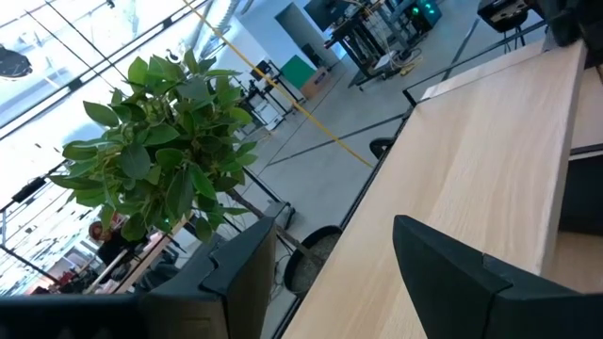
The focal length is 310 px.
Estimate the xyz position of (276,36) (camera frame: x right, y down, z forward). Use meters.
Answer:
(-0.441, -2.198, 4.898)

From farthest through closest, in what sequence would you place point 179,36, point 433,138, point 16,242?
point 179,36, point 16,242, point 433,138

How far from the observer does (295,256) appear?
504 mm

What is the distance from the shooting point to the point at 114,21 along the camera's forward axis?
11.475 ft

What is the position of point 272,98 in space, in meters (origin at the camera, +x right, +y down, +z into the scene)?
(-0.551, -1.315, 5.399)

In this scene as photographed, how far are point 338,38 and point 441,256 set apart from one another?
4.851m

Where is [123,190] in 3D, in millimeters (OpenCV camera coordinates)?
(-169, 17, 284)

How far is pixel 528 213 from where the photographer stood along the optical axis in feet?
0.680

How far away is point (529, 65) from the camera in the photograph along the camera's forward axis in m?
0.334

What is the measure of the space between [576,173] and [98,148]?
0.448 meters

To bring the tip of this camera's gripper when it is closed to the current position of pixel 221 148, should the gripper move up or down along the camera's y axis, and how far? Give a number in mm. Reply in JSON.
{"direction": "up", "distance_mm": 45}

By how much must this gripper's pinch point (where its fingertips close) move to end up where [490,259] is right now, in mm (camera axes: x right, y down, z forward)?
(34, 1, -39)

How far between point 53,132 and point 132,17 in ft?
5.233

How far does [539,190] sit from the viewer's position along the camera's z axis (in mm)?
213

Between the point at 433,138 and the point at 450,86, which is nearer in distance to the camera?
the point at 433,138

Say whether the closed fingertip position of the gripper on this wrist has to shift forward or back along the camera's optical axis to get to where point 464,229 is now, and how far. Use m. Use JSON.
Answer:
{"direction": "forward", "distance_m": 0.128}

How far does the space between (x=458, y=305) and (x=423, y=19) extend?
17.892 feet

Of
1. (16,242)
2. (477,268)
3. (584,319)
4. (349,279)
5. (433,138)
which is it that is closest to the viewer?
(584,319)

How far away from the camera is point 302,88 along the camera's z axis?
5188 mm

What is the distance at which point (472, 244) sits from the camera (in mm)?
222

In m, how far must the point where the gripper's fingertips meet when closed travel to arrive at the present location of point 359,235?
0.235

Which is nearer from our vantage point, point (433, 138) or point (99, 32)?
point (433, 138)

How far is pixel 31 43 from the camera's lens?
3107 millimetres

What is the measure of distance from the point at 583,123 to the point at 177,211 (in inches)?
20.28

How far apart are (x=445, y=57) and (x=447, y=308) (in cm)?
379.5

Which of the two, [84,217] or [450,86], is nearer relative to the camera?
[450,86]

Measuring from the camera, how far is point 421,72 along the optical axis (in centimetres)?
349.6
